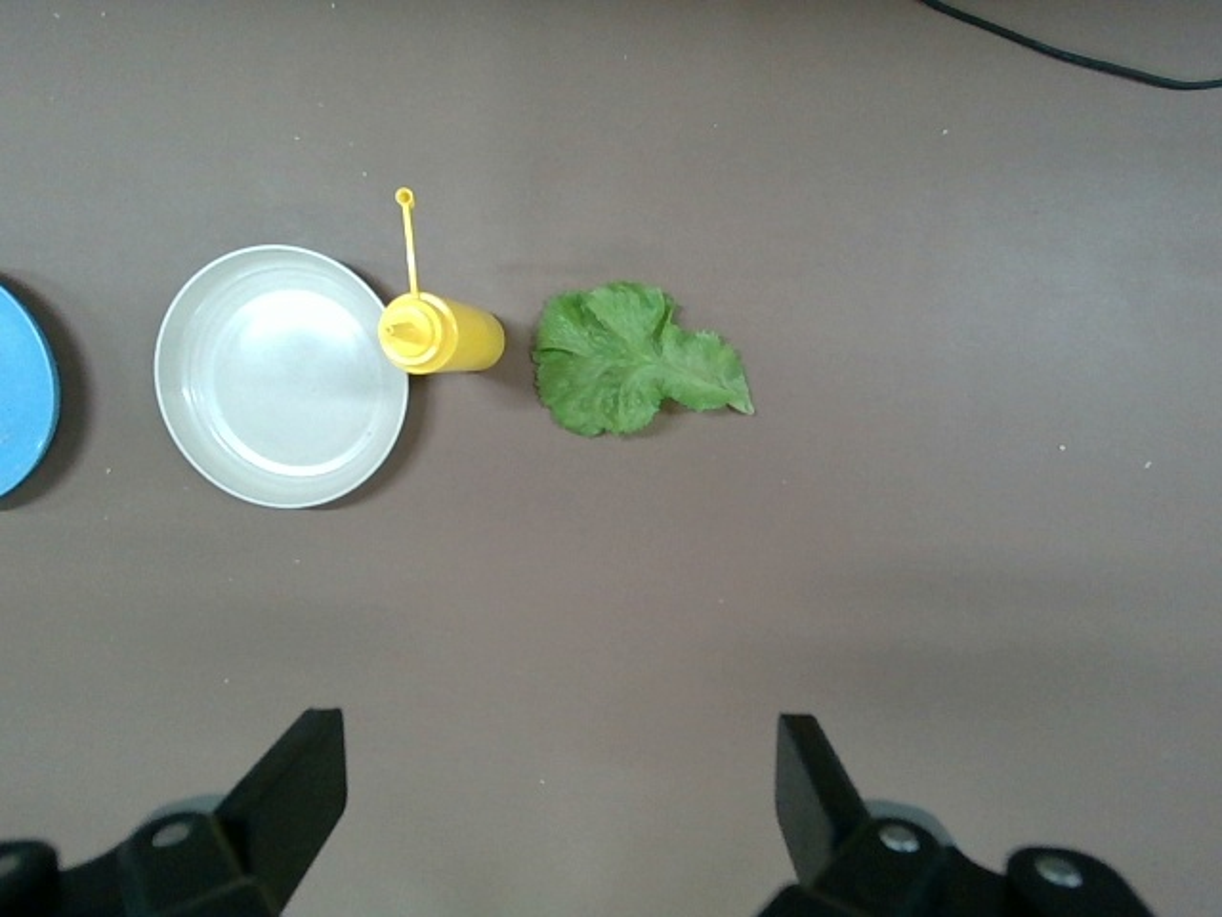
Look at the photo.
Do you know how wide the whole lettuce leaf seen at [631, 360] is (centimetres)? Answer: Approximately 14.4 cm.
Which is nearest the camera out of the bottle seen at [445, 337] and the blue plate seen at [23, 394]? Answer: I'd say the bottle.
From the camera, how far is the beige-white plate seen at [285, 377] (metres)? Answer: I'd say 0.577 m.
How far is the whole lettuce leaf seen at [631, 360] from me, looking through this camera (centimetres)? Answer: The whole lettuce leaf seen at [631, 360] sits about 55.5 cm away.
